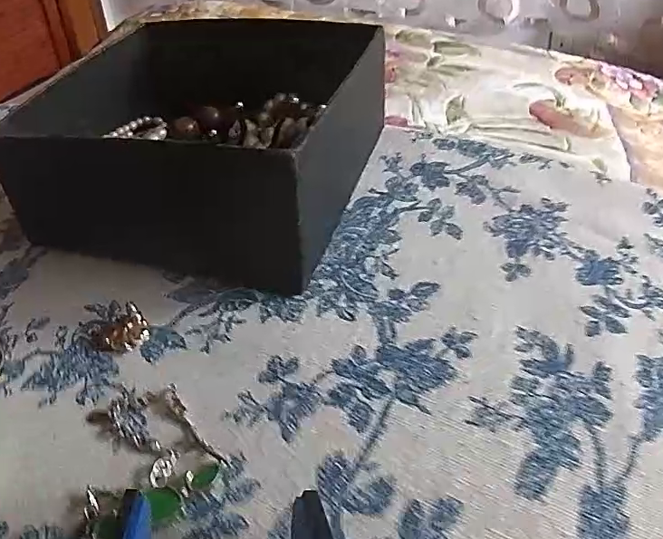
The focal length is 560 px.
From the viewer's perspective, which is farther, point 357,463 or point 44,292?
point 44,292

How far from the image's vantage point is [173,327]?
0.589 ft

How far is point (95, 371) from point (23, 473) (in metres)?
0.041

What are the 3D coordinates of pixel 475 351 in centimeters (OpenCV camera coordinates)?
(4.6, 2.4, 17.3)

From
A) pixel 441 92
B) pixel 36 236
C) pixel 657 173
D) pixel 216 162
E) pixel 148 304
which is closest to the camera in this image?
pixel 216 162

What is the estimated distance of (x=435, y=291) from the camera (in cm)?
19.2

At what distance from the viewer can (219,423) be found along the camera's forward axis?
152 mm

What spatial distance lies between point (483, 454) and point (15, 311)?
0.561 feet

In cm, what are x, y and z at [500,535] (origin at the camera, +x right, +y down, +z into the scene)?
(4.6, 6.5, 12.7)

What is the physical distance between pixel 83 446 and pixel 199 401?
0.122 ft

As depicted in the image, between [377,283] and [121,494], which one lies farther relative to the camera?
[377,283]

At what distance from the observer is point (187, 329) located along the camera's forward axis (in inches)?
7.03

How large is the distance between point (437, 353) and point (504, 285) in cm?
4.3

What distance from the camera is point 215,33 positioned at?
258mm

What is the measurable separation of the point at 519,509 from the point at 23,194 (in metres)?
0.203

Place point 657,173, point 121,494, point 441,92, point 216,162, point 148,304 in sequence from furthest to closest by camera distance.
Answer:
point 441,92 > point 657,173 > point 148,304 > point 216,162 > point 121,494

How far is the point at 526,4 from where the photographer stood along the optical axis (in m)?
1.734

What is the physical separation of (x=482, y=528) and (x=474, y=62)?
112.8 centimetres

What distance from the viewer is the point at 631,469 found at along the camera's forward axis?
0.141 metres

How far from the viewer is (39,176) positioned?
0.183 metres

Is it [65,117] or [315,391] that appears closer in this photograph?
[315,391]

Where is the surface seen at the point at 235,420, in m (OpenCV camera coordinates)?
(-0.027, 0.043, 0.153)

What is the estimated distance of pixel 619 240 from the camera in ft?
0.715
